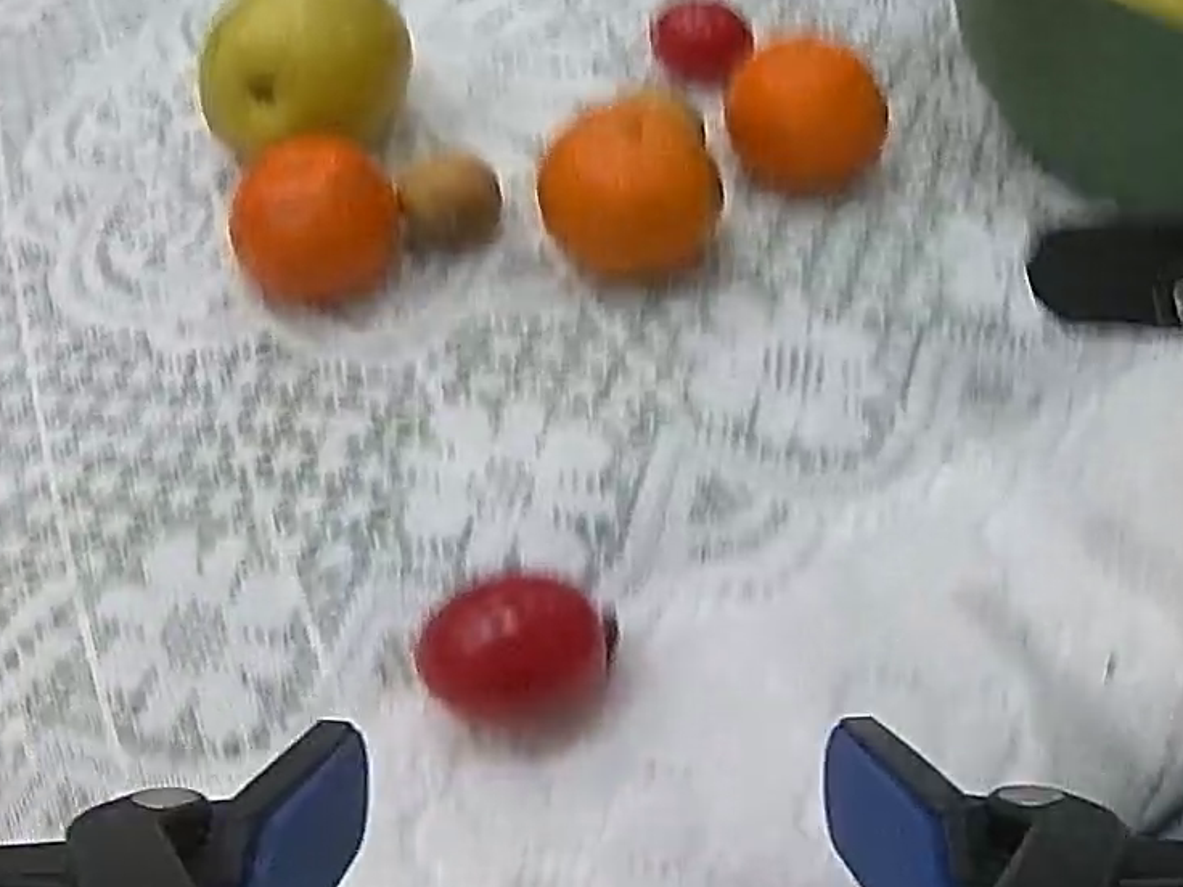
### Rotating the image by a full turn, which half holds the orange at (314, 209), right or left? Answer in JSON.
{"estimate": "left"}

### Suppose a bug flipped the camera feed horizontally. Would the orange at (314, 209) then show up to the right or left of the red tomato at (698, 34)? Answer in JSON.
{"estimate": "right"}

### If you slide a card upward over the picture from the bottom, which of the red fruit at (510, 651) or the red tomato at (698, 34) disappears later? Answer in JSON.
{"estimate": "the red tomato"}

### If the photo were a map with north at the top, would the orange at (314, 209) be south of the red tomato at (698, 34)? Answer in JSON.
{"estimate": "yes"}

